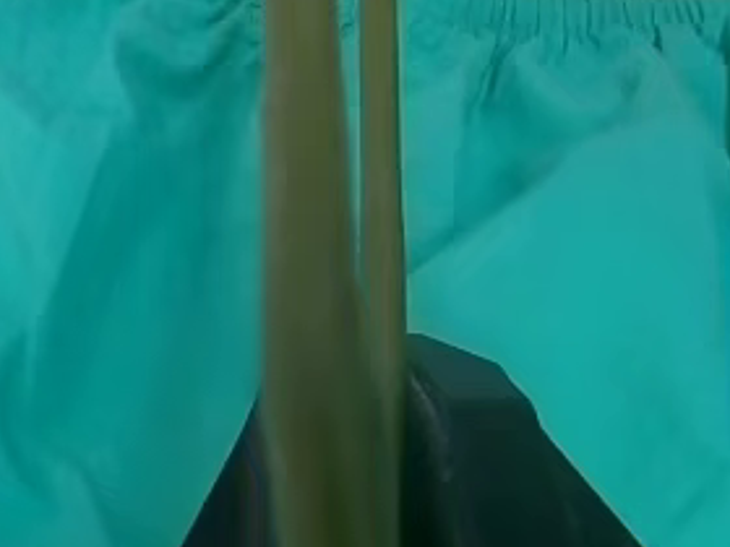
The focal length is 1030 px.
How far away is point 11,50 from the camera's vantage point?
0.221 m

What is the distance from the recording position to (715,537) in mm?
163

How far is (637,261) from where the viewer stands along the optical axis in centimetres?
18.3

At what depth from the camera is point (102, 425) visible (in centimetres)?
18.6

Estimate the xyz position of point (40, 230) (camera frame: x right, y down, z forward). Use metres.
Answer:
(-0.065, -0.009, 0.201)

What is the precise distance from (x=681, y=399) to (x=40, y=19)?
0.157 metres

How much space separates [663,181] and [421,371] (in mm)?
127

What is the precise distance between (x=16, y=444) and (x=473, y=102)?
112mm

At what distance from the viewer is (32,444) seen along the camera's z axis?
0.603ft

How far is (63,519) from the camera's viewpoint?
176 mm

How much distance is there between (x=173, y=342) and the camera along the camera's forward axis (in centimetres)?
19.4

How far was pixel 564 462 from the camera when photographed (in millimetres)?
73

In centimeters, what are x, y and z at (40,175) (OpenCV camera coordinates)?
(-6.7, -2.0, 20.6)

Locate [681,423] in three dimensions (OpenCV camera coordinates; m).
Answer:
(0.051, 0.024, 0.170)

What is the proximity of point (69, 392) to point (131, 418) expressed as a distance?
1.3cm

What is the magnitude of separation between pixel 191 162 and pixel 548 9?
0.290ft

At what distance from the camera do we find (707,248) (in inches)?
7.35

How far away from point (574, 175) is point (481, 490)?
13.0 centimetres
